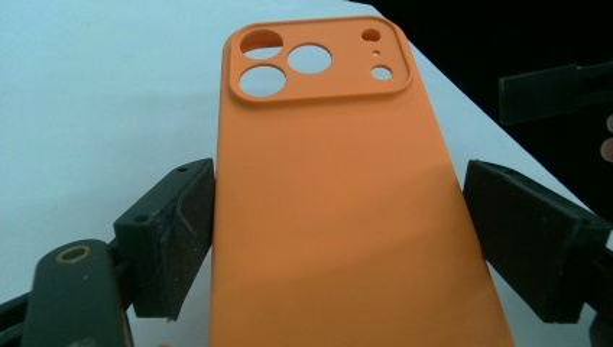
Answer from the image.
### Say the depth of the case near x=340, y=195. Tell me briefly.
Looks like 0.086 meters.

### distance the surface at x=51, y=185 and the surface at x=146, y=269
Tell me briefly.
Straight line: 0.115 meters.

### The surface at x=51, y=185 is how far from the camera? Tell me briefly.
It's about 0.141 meters away.

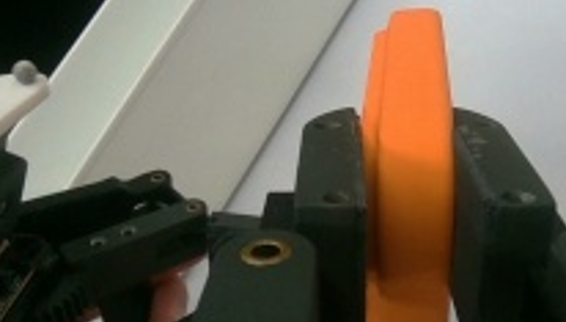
### Say the depth of the white bin near x=218, y=23. Tell me briefly.
Looks like 0.328 meters.

### distance the phone case near x=408, y=119 and the white bin near x=218, y=23
Tell me briefly.
Straight line: 0.253 meters.

### The phone case near x=408, y=119 is how far from the camera? Tell me briefly.
It's about 0.090 meters away.

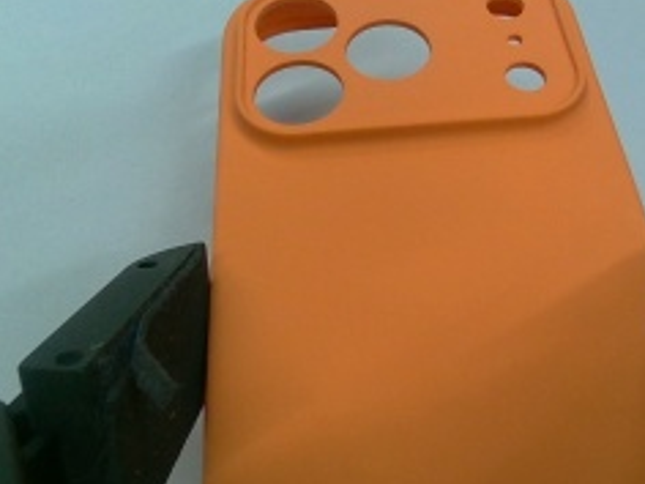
### Say the depth of the orange phone case near x=446, y=324. Tell me briefly.
Looks like 0.084 meters.

### distance the surface at x=302, y=233 and the surface at x=99, y=97
Tell me briefly.
Straight line: 0.089 meters.

### The surface at x=28, y=151 is how far from the camera? Tell me briefly.
It's about 0.148 meters away.

